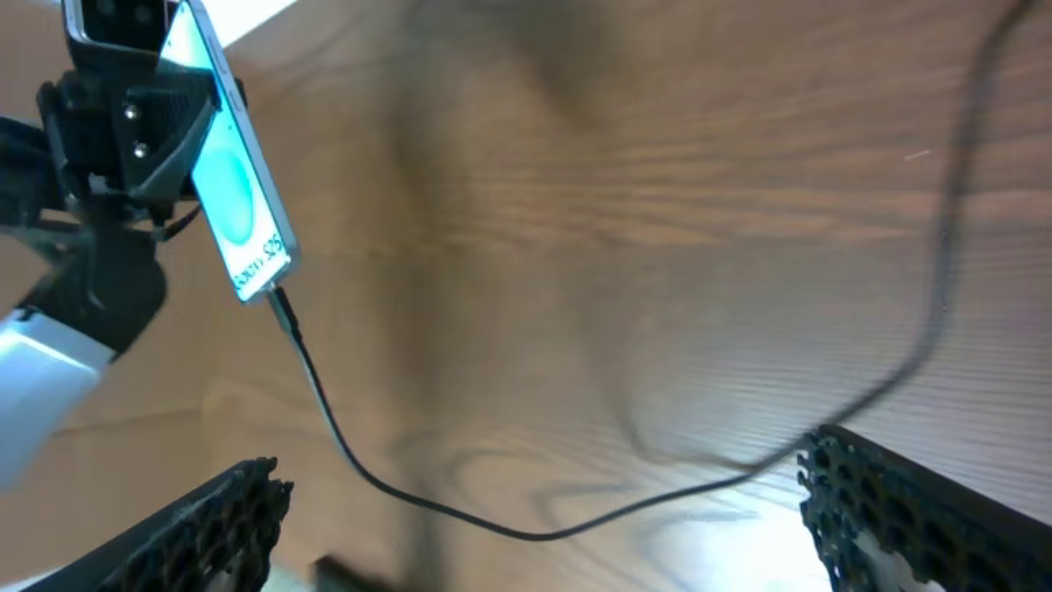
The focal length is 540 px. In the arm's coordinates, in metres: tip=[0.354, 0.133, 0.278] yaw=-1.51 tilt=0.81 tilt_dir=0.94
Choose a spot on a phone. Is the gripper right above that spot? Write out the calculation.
Phone: at (242, 206)
Where the gripper would land: (829, 372)
Gap right in the picture ~ -0.209 m
Gap up in the picture ~ 0.086 m
Picture right, in the arm's axes = (cos(yaw), sin(yaw)) = (cos(-1.51), sin(-1.51)) = (0.061, -0.998)
Picture up, in the arm's axes = (-sin(yaw), cos(yaw)) = (0.998, 0.061)
Move = gap right * picture right + gap up * picture up = -0.209 * (0.061, -0.998) + 0.086 * (0.998, 0.061) = (0.073, 0.214) m
Goal = tip + move = (0.354, 0.133) + (0.073, 0.214) = (0.427, 0.347) m
Length of the move = sqrt(0.073**2 + 0.214**2) = 0.226 m
Lined up (within 0.02 m)? 0.226 >= 0.02, so no
